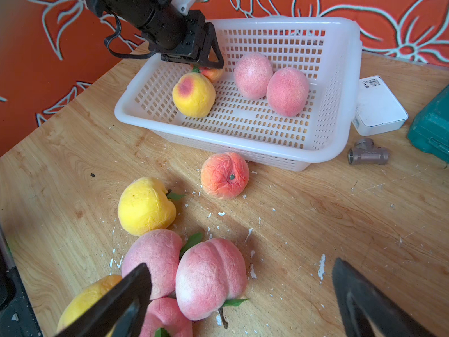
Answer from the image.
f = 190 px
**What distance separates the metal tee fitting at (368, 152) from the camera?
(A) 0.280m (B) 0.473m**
A

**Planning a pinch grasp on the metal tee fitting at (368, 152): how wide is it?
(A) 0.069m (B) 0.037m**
B

